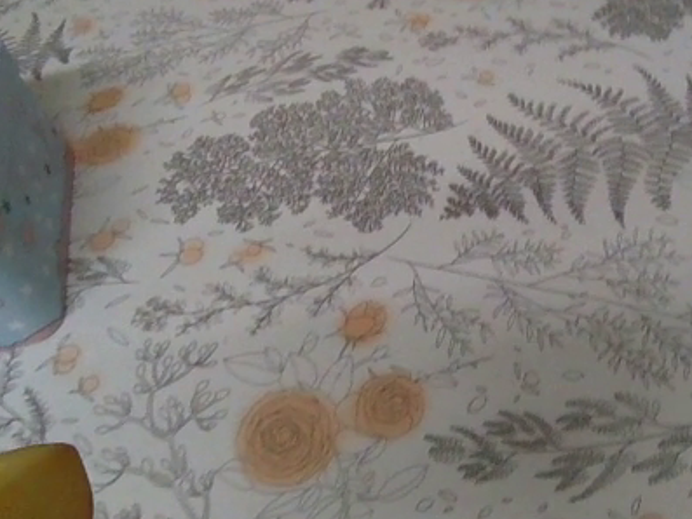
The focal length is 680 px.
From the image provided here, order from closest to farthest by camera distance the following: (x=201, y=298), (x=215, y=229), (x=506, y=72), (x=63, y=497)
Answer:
(x=63, y=497)
(x=201, y=298)
(x=215, y=229)
(x=506, y=72)

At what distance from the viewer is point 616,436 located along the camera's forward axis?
0.811 feet

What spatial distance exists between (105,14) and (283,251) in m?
0.245

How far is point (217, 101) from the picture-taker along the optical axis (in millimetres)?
389

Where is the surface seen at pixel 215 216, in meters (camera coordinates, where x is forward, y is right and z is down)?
(0.341, -0.063, -0.021)

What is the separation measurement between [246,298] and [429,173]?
0.350 feet

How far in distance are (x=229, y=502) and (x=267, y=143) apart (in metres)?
0.183

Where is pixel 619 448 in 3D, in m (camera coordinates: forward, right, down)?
(0.244, 0.100, 0.070)

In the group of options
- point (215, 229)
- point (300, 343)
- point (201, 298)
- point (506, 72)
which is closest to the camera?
point (300, 343)

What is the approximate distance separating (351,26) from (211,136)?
112 millimetres

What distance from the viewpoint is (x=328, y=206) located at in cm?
33.3

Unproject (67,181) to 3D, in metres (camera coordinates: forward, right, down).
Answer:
(0.362, -0.142, -0.040)

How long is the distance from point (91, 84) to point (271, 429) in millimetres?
253

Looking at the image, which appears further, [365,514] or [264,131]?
[264,131]

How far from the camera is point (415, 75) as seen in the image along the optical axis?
0.376 metres

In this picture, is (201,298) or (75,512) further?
(201,298)

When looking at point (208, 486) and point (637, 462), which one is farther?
point (208, 486)

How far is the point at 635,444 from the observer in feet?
0.801

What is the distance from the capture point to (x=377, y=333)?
289 millimetres

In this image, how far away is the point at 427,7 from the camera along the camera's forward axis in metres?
0.410

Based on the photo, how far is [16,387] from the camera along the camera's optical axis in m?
0.305

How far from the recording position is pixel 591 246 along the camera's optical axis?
29.4cm

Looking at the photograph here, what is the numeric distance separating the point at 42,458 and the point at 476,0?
38.4 centimetres
